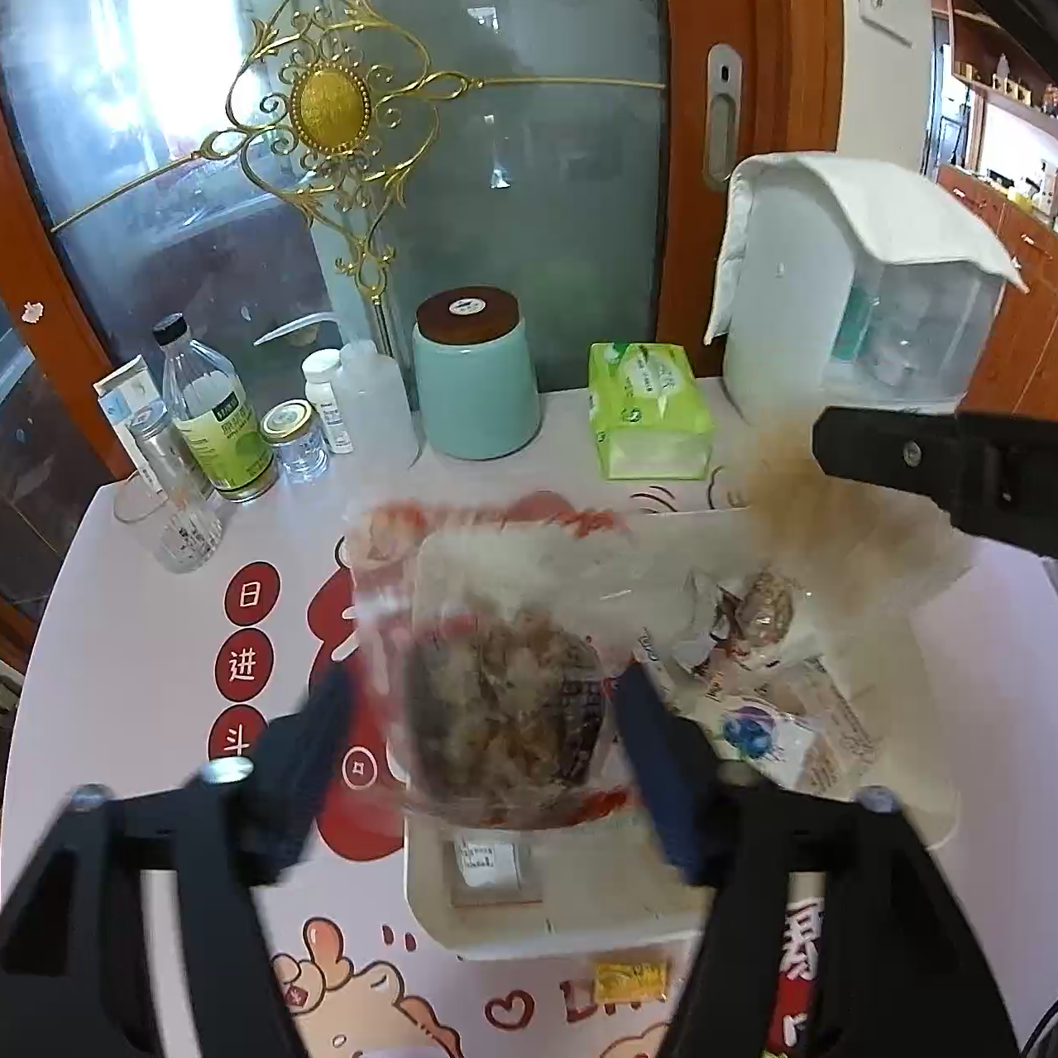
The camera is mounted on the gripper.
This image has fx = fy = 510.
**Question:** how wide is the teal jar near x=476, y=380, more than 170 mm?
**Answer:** No

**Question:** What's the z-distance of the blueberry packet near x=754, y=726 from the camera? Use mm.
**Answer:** 230 mm

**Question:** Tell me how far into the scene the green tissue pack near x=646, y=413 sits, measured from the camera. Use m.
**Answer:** 0.394 m

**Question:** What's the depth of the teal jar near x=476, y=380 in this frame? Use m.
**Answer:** 0.399 m

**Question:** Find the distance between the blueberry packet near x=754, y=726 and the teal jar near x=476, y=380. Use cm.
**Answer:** 32.2 cm

